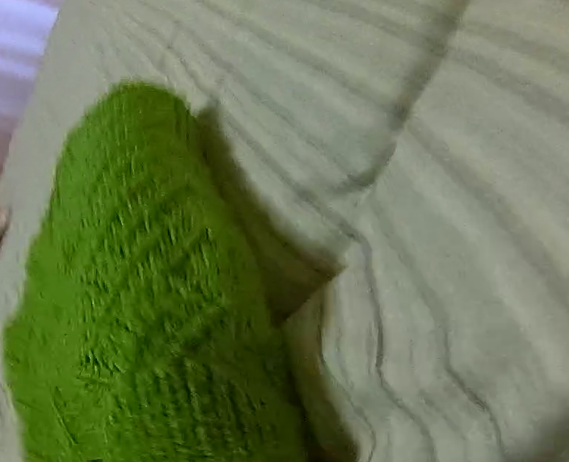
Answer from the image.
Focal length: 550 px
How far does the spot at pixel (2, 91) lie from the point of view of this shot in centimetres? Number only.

163.7

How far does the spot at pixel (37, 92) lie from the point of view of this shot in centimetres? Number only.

108.1

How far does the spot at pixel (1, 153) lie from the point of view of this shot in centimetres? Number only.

173.3

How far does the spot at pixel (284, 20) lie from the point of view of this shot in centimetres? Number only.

28.7

